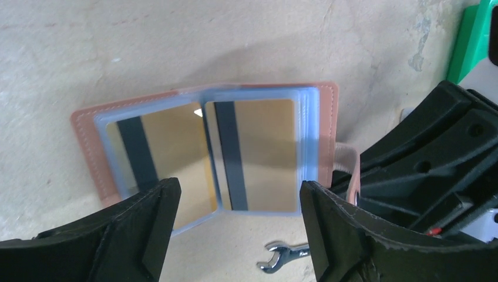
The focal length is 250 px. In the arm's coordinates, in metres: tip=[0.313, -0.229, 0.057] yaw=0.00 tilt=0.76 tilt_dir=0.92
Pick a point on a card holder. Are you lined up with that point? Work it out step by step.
Card holder: pixel (237, 138)
Where the gripper would land if lowered vertically: (218, 167)
Gap right in the image ~ 0.009 m
Gap up in the image ~ 0.022 m
Image right, in the arm's axes = (cos(yaw), sin(yaw)) = (cos(0.00), sin(0.00)) = (1.000, 0.000)
Image up, in the arm's axes = (-sin(yaw), cos(yaw)) = (0.000, 1.000)
Move = gap right * image right + gap up * image up = 0.009 * (1.000, 0.000) + 0.022 * (0.000, 1.000) = (0.009, 0.022) m
Target = tip + move = (0.313, -0.229) + (0.009, 0.022) = (0.322, -0.207) m
Length of the move = sqrt(0.009**2 + 0.022**2) = 0.024 m
Lined up (within 0.02 m)? 0.024 >= 0.02, so no
